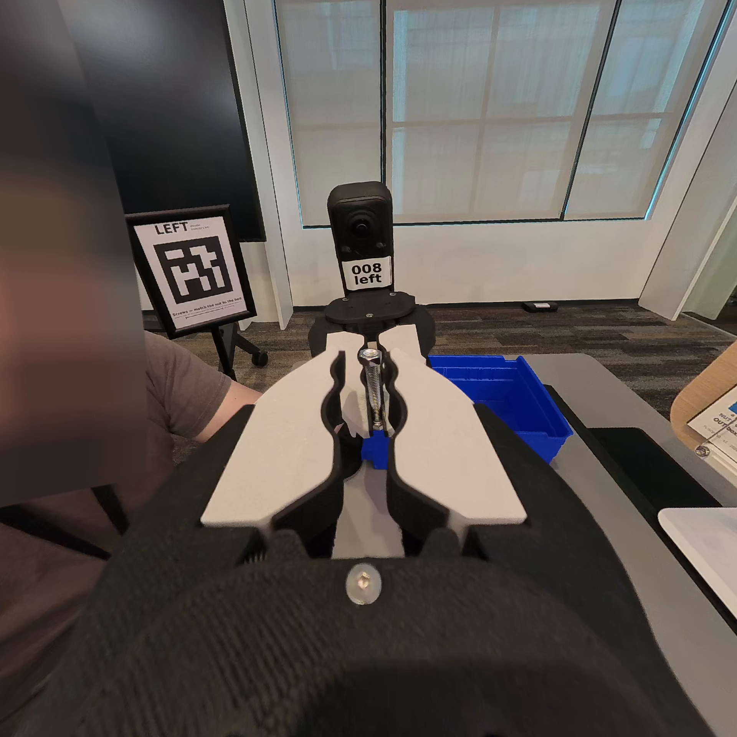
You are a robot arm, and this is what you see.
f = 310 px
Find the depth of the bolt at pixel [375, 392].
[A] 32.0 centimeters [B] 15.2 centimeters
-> B
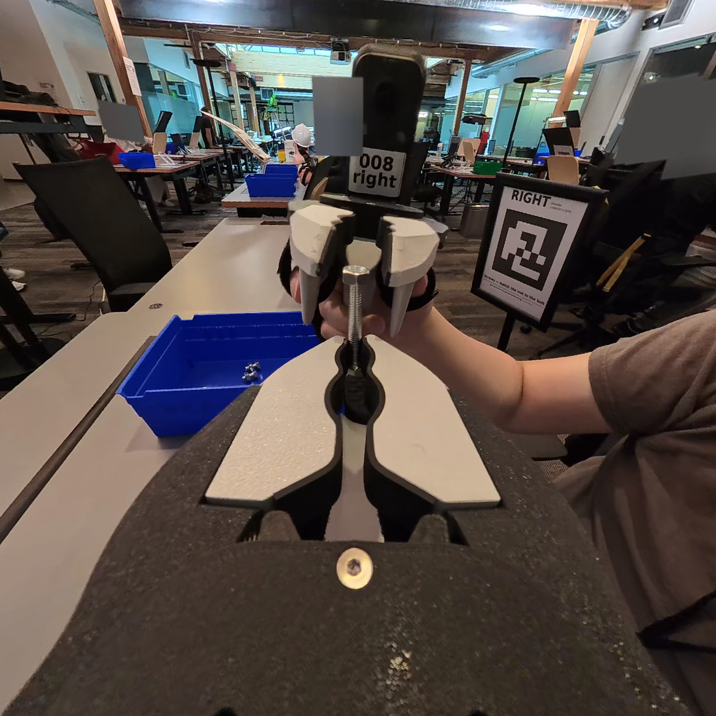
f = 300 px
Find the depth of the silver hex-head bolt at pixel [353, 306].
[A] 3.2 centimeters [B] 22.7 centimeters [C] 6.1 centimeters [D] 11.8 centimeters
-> D
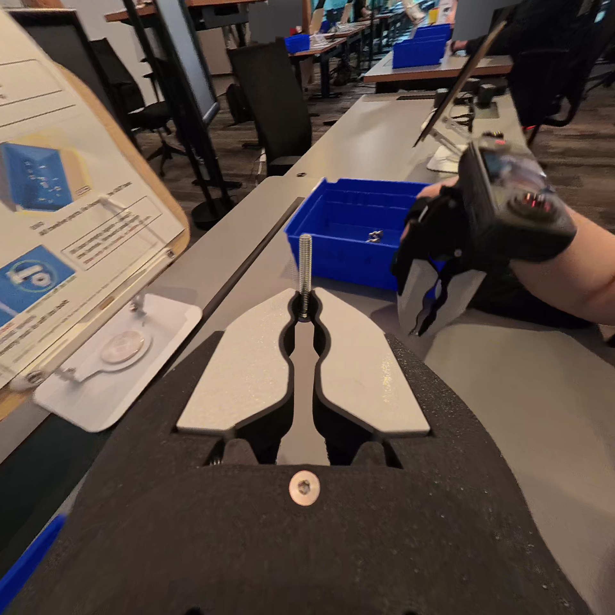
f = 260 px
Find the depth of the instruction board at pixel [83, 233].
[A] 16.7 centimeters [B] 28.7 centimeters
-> B
